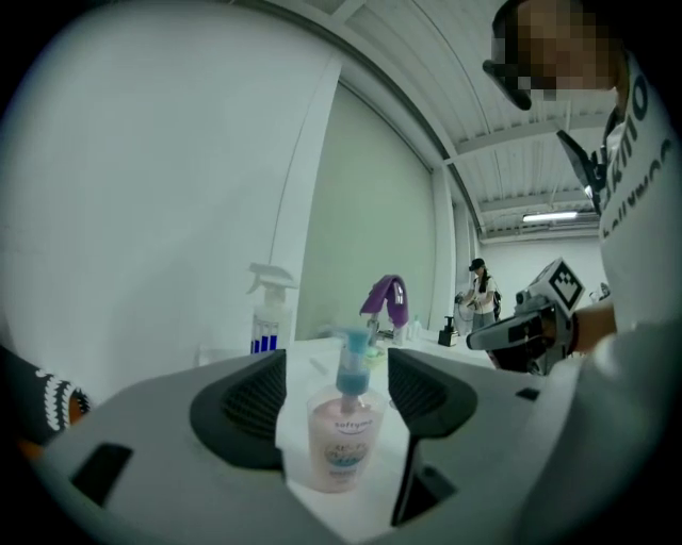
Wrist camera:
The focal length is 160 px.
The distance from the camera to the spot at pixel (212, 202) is 306 millimeters.
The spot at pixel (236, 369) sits 61 millimeters from the camera.
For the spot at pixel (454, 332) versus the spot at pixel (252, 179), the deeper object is the spot at pixel (454, 332).
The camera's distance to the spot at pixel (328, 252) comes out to 723 millimeters.
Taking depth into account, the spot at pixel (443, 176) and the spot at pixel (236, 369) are 2342 millimeters apart.
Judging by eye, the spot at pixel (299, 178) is 446 millimeters from the camera.
